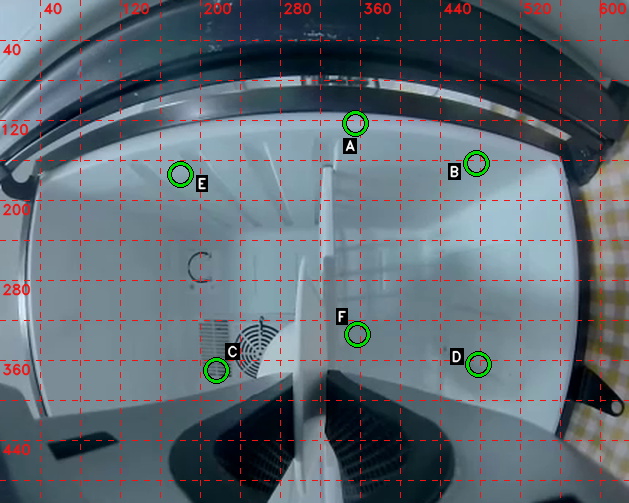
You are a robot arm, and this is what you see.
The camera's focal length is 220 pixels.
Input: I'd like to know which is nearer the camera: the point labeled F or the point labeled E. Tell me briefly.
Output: That would be the point labeled E.
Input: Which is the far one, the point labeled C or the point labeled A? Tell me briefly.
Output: Probably the point labeled C.
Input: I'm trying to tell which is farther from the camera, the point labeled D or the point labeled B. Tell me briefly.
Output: the point labeled D
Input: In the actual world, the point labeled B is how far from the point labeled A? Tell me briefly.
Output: Estimated: 8.6 cm.
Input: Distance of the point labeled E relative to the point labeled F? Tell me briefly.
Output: Approximately 26.9 cm.
